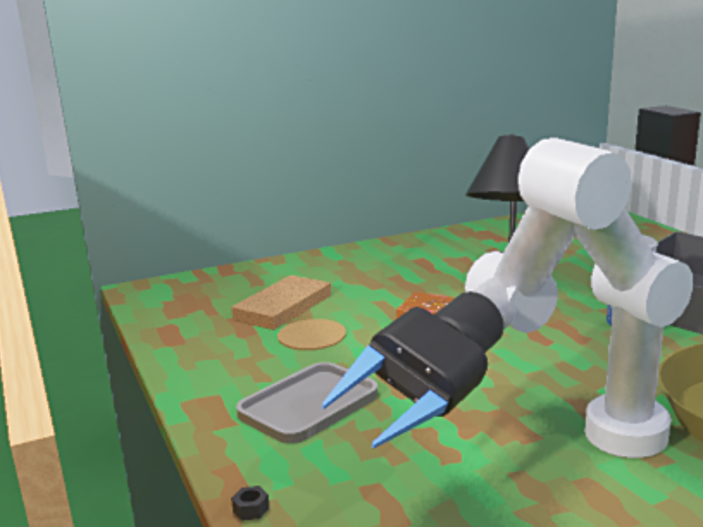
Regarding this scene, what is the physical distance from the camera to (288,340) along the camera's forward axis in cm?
117.5

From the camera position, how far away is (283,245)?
5.044ft

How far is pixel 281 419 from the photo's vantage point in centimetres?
97.0

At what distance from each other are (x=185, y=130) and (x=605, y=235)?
0.86 metres

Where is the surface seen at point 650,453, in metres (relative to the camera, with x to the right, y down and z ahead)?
(0.329, 0.210, 0.853)

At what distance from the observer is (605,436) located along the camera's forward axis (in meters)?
0.86

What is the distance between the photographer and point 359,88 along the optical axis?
4.932 ft

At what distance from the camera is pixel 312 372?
1072 mm

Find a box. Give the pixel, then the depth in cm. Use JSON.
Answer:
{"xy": [281, 302], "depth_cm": 125.9}

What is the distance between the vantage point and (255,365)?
3.648 feet

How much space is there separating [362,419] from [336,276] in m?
0.49

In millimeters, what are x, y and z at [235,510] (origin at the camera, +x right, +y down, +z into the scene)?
(-116, 247, 806)

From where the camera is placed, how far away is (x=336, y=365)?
1.07 meters

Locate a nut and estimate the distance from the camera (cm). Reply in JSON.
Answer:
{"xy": [250, 503], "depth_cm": 79.6}

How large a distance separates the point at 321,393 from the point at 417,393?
0.30 m

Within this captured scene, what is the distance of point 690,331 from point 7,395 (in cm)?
97.7
